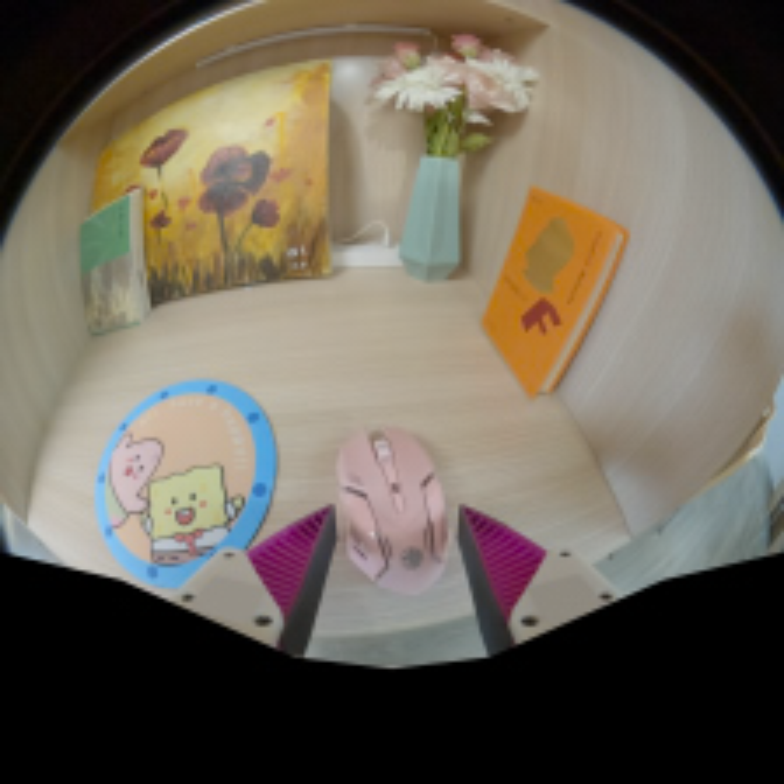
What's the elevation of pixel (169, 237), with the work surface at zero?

about 0.115 metres

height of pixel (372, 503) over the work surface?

about 0.039 metres

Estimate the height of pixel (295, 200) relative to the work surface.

about 0.130 metres

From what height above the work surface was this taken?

about 0.208 metres

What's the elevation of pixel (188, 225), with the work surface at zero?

about 0.126 metres

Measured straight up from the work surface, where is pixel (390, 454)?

about 0.037 metres

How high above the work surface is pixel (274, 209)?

about 0.120 metres

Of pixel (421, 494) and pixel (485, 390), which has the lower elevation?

pixel (485, 390)

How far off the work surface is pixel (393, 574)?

about 0.026 metres

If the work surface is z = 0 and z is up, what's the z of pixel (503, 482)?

about 0.000 metres

